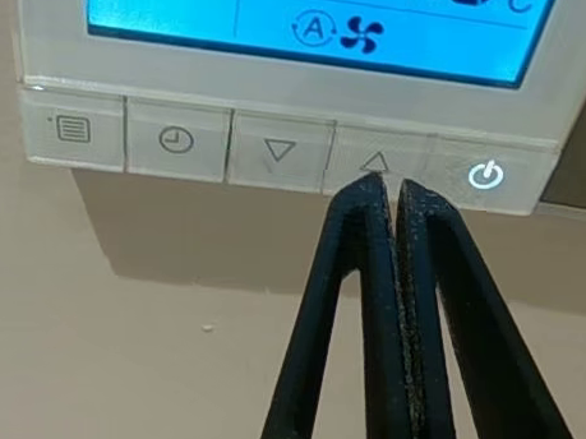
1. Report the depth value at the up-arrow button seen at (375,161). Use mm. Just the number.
134
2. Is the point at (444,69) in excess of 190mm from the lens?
no
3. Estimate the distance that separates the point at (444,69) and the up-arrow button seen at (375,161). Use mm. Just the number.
19
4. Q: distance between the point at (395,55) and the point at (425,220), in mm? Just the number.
25
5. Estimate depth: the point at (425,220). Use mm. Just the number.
116
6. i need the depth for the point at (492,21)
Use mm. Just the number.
118
